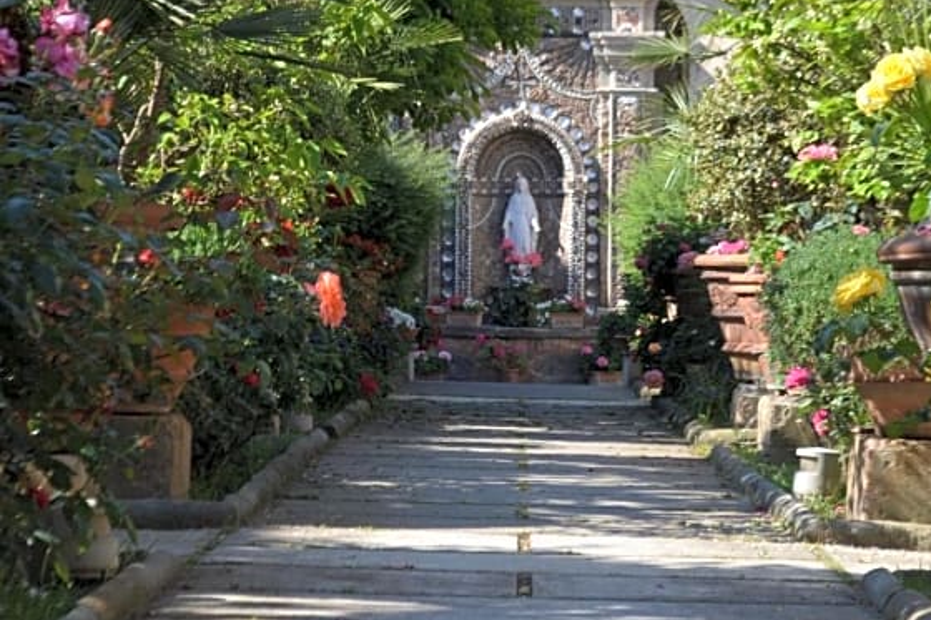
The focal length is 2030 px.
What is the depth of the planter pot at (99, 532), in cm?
607.0
